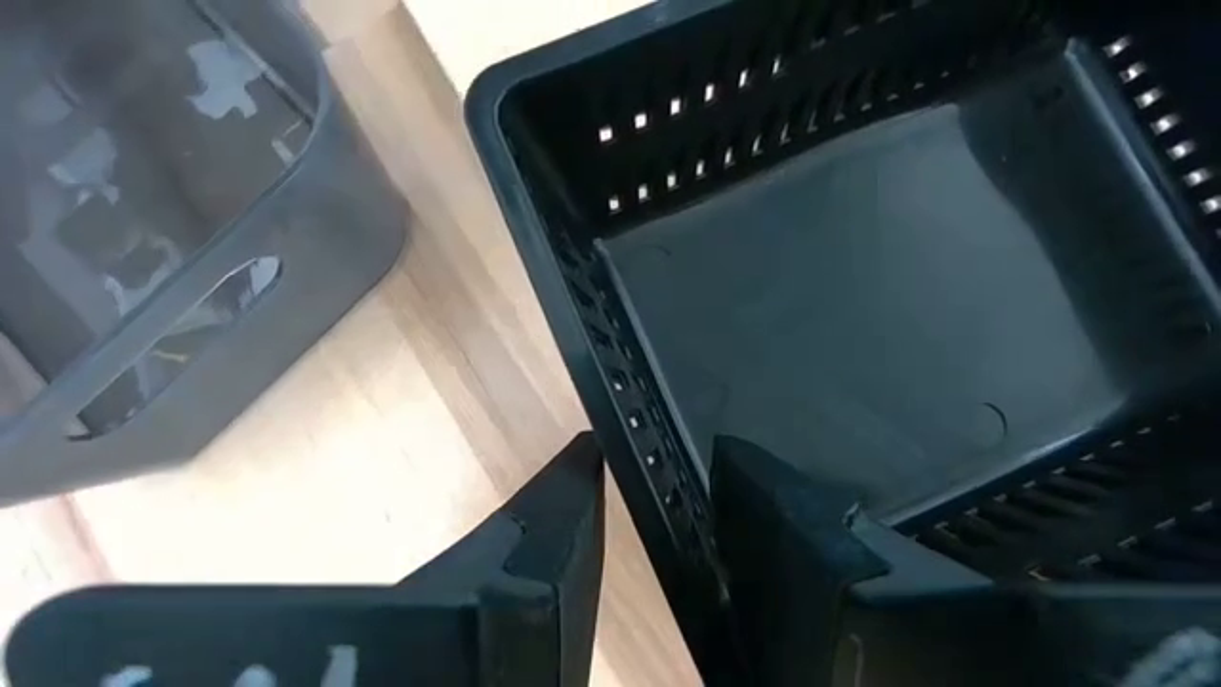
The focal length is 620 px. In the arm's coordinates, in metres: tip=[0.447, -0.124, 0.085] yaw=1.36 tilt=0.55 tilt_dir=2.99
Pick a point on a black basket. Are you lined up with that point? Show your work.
Black basket: at (863, 201)
Spot straight below the gripper: (668, 451)
Gap right in the picture ≈ 0.058 m
Gap up in the picture ≈ 0.071 m
Picture right, in the arm's axes = (cos(yaw), sin(yaw)) = (cos(1.36), sin(1.36)) = (0.209, 0.978)
Picture up, in the arm's axes = (-sin(yaw), cos(yaw)) = (-0.978, 0.209)
Move = gap right × picture right + gap up × picture up = 0.058 × (0.209, 0.978) + 0.071 × (-0.978, 0.209) = (-0.057, 0.072) m
New position = tip + move = (0.447, -0.124) + (-0.057, 0.072) = (0.390, -0.052) m
Distance to move = √((-0.057)² + 0.072²) = 0.092 m
Lined up (within 0.02 m)? 0.092 ≥ 0.02, so no
